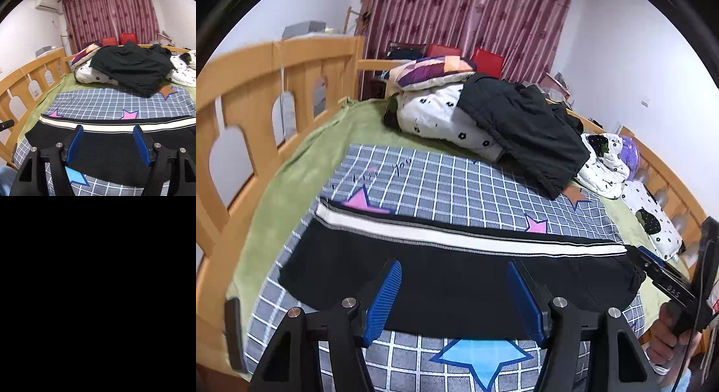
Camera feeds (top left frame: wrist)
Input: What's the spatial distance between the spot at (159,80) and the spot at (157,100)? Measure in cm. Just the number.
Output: 12.3
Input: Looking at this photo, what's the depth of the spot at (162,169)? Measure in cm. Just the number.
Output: 3.7
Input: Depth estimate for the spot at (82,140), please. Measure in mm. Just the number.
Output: 354
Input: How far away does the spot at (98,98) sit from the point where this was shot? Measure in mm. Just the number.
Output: 594
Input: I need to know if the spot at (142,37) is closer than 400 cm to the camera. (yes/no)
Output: yes
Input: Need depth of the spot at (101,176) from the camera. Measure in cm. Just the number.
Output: 21.8
